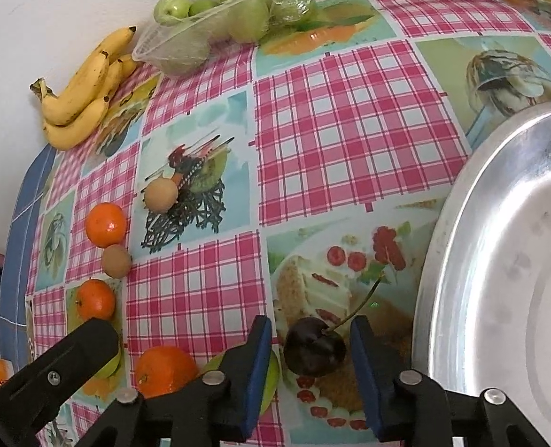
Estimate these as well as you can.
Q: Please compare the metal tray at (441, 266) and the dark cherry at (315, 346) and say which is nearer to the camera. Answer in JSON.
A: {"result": "metal tray"}
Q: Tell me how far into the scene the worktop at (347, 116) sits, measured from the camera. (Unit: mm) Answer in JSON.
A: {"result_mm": 165}
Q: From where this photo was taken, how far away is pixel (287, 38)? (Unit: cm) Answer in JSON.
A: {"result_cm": 21.8}
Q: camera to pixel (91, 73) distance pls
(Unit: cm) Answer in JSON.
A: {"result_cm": 28.0}
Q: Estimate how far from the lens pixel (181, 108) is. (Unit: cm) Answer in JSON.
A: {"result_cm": 24.1}
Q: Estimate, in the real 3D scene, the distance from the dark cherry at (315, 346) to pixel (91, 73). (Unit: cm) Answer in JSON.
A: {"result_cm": 39.6}
